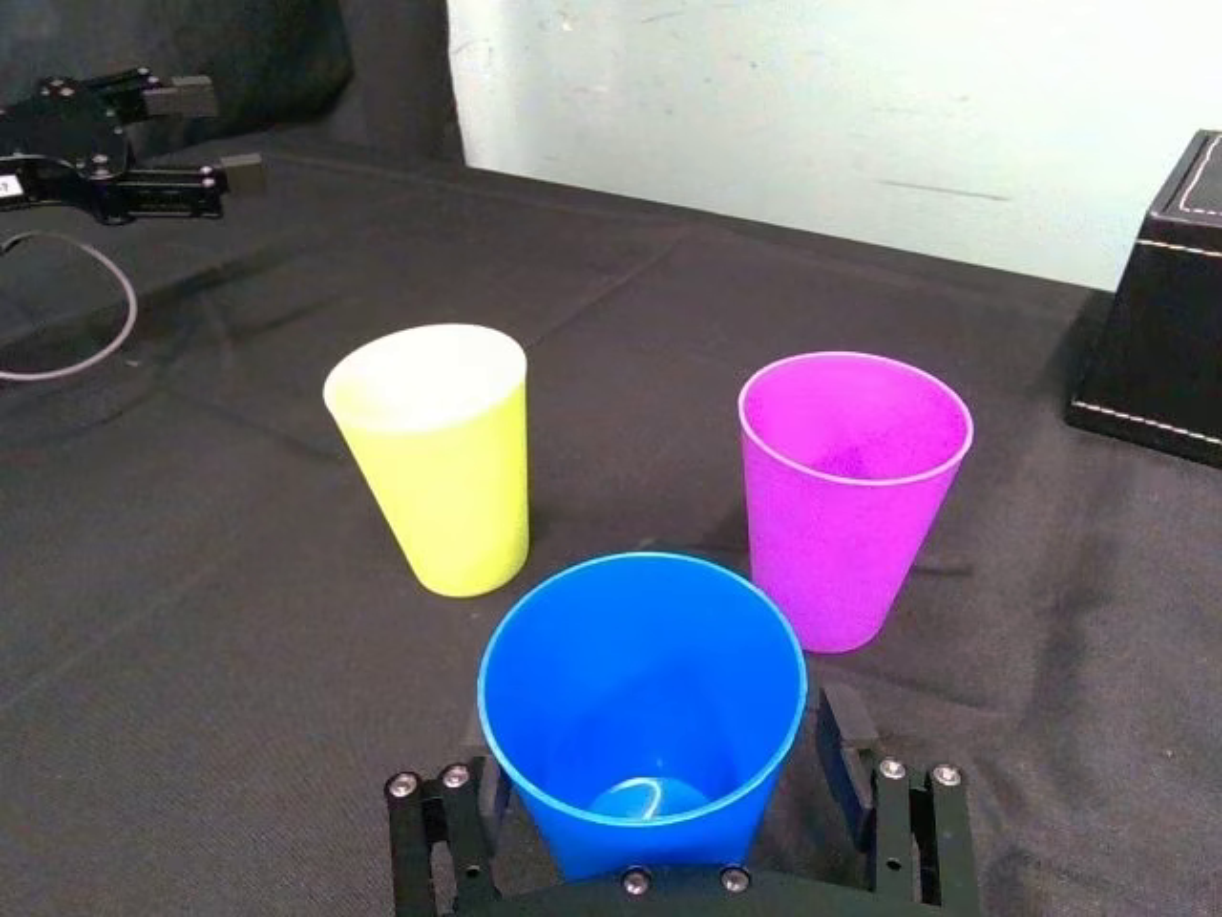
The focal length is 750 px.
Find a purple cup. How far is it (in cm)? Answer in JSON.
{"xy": [854, 438], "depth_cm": 25.0}
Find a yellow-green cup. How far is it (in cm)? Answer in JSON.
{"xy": [426, 402], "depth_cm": 27.1}
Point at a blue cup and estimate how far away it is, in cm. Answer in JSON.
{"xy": [642, 682], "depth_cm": 19.3}
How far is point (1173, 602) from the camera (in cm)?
25.7
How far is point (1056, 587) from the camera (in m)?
0.265
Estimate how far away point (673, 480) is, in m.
0.323
